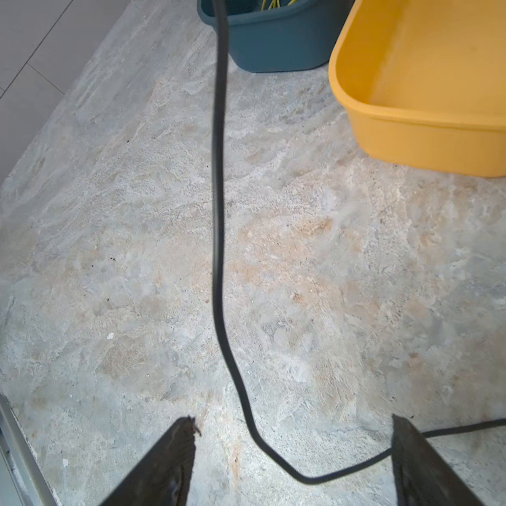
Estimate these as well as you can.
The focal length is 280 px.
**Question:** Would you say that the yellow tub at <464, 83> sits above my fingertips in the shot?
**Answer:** yes

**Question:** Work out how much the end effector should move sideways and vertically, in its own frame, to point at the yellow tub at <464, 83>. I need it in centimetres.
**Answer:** 14.5 centimetres right, then 11.2 centimetres up

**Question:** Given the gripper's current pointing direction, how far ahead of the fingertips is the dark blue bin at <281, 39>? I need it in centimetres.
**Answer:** 27.3 centimetres

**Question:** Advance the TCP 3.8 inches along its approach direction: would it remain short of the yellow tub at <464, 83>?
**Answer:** yes

